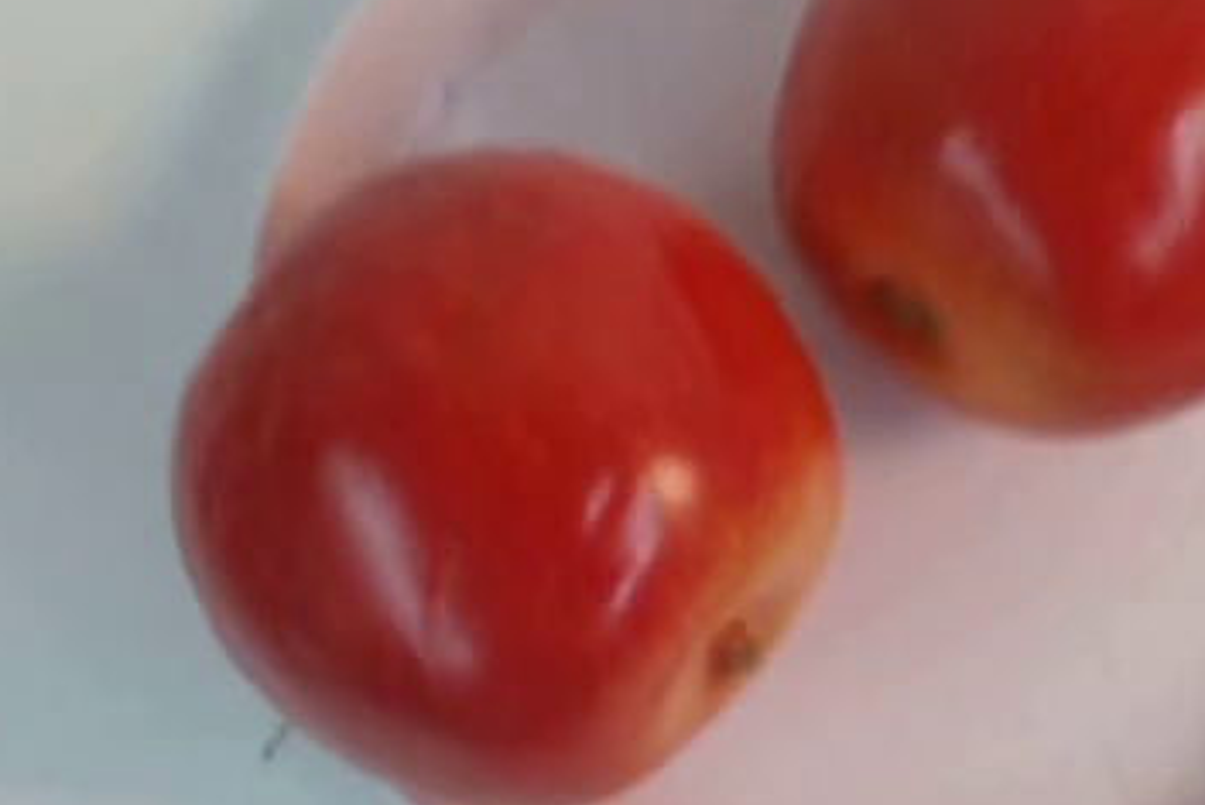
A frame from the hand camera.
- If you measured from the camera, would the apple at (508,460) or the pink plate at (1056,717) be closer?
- The apple.
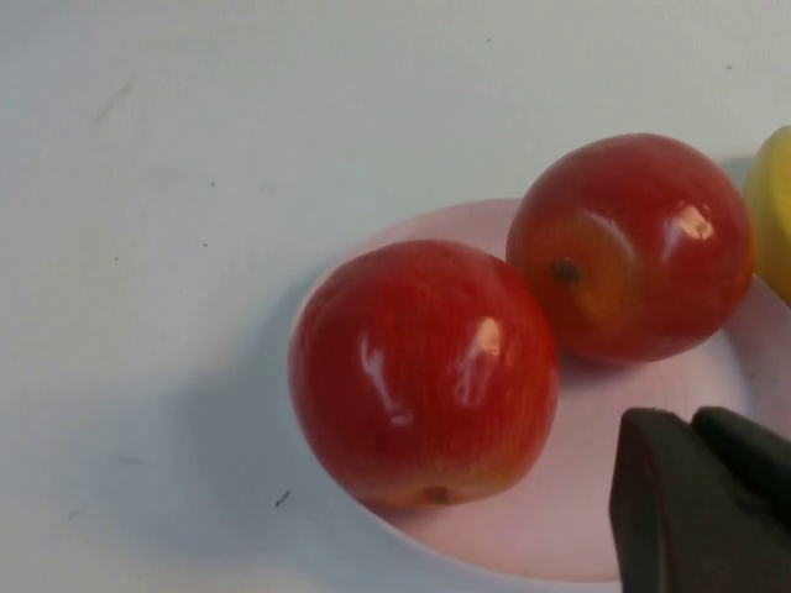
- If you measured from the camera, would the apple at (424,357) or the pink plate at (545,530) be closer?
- The apple.
